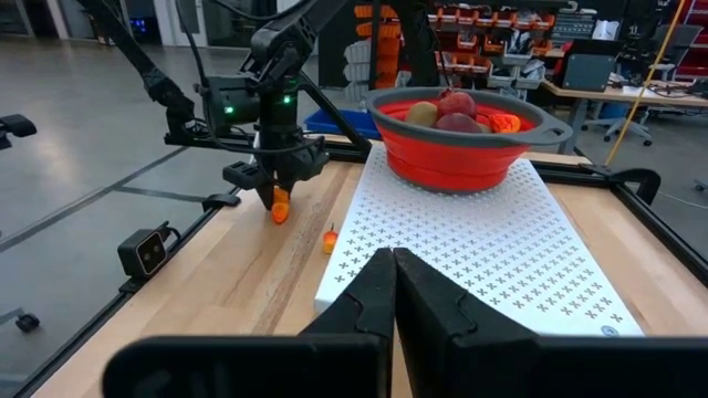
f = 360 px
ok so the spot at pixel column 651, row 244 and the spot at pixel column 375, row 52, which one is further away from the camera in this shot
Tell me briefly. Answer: The spot at pixel column 375, row 52 is deeper.
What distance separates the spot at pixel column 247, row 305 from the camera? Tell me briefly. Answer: The camera is 1.4 ft from the spot at pixel column 247, row 305.
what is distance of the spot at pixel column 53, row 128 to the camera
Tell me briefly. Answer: Somewhere near 11.5 ft.
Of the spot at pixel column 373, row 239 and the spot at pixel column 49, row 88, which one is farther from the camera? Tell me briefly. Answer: Farther: the spot at pixel column 49, row 88
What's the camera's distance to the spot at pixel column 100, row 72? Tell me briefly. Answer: The camera is 17.5 ft from the spot at pixel column 100, row 72.
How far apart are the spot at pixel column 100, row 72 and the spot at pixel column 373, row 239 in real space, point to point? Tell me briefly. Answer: ~21.8 ft
